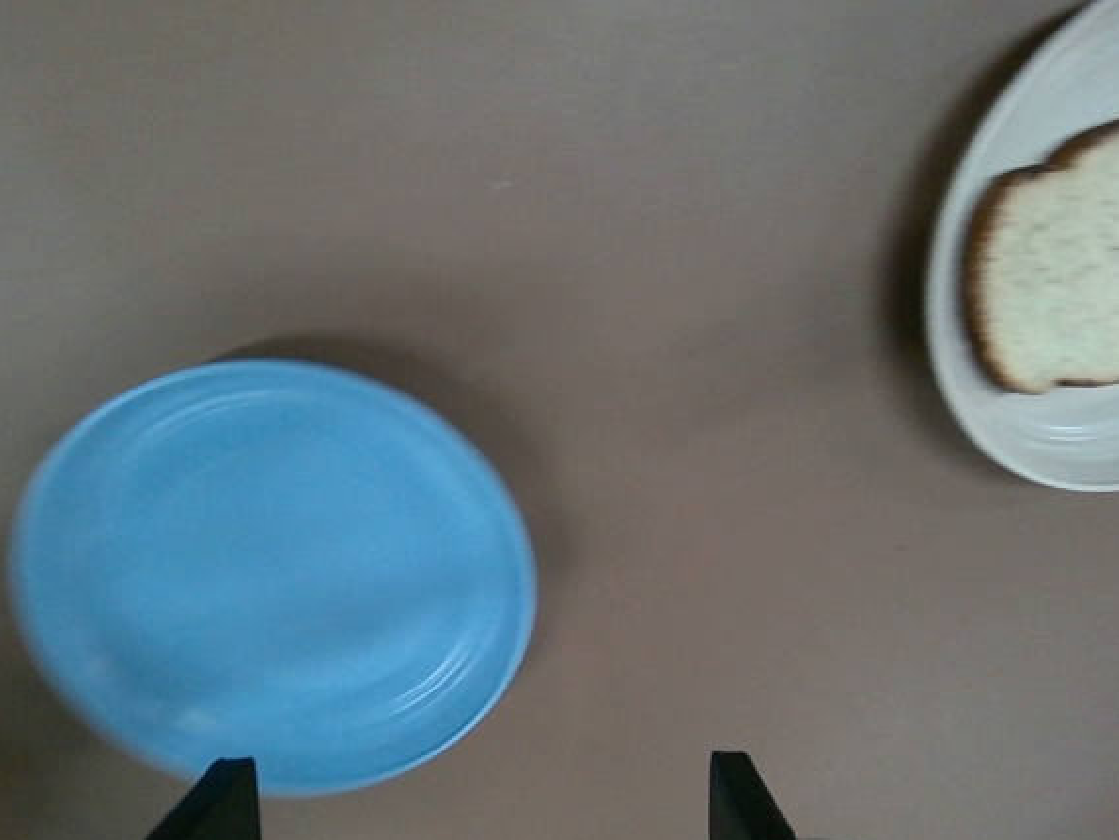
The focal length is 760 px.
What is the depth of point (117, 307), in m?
0.28
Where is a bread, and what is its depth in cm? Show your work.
Position in the image: (1062, 260)
Edge pixels: (1061, 144), (1061, 384)
Size in the image = 384 - 144 = 240 px
Actual size ~ 9.3 cm
Depth = focal length * actual size / size in the image = 760 * 9.3 / 240 = 29.5 cm
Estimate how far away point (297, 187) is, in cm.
27.0
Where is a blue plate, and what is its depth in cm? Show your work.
Position in the image: (276, 569)
Edge pixels: (12, 577), (533, 577)
Size in the image = 533 - 12 = 521 px
Actual size ~ 20.1 cm
Depth = focal length * actual size / size in the image = 760 * 20.1 / 521 = 29.3 cm
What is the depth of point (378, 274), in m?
0.28
